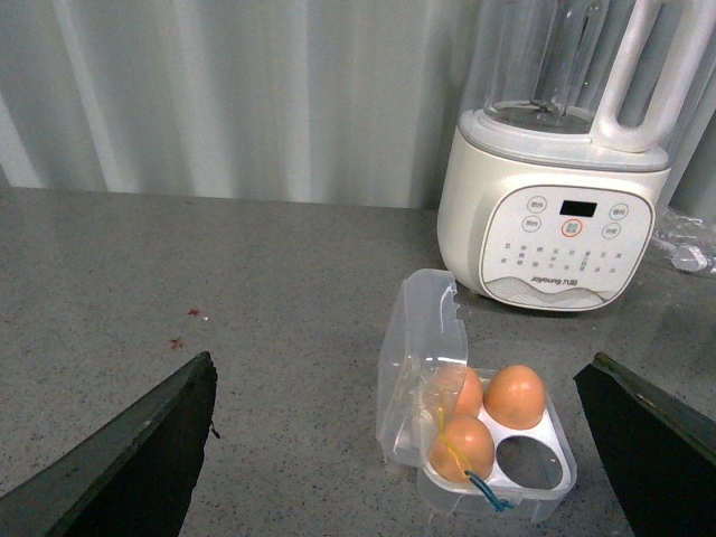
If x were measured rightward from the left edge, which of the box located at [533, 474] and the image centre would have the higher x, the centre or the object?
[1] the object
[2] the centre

1

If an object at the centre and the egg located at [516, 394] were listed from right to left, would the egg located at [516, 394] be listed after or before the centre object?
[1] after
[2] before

2

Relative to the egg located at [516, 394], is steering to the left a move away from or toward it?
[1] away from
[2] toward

1

